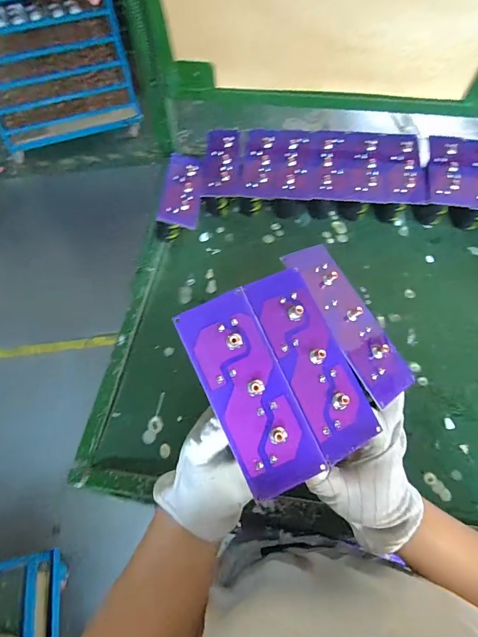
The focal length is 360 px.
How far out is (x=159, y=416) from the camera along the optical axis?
41.3cm

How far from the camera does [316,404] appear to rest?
252 millimetres

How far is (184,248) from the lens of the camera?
54.6 cm

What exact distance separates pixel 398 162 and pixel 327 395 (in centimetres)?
44.1

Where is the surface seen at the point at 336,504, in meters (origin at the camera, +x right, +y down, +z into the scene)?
(0.075, 0.143, 0.274)

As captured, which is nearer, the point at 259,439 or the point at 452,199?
the point at 259,439

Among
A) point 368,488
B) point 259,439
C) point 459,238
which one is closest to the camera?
point 259,439

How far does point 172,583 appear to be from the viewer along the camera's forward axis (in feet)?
0.911

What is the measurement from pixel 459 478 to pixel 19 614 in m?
1.248

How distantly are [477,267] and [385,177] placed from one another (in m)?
0.186

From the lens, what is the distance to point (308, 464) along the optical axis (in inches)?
9.50

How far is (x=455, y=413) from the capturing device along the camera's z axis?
1.327ft

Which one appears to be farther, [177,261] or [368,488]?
[177,261]

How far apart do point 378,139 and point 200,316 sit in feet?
1.592

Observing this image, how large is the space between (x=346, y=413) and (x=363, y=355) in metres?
0.049

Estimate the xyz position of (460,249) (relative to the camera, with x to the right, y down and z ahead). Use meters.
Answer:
(0.330, -0.102, 0.531)

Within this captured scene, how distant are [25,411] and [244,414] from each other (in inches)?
77.53

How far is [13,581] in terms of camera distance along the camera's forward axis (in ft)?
3.383

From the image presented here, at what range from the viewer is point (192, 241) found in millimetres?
553

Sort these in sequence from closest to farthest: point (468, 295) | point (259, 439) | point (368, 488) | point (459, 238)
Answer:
point (259, 439)
point (368, 488)
point (468, 295)
point (459, 238)

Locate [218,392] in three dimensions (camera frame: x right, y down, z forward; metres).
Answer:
(-0.014, 0.051, 0.246)

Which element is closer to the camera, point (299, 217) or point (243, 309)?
point (243, 309)

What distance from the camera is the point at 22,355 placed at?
5.769 ft
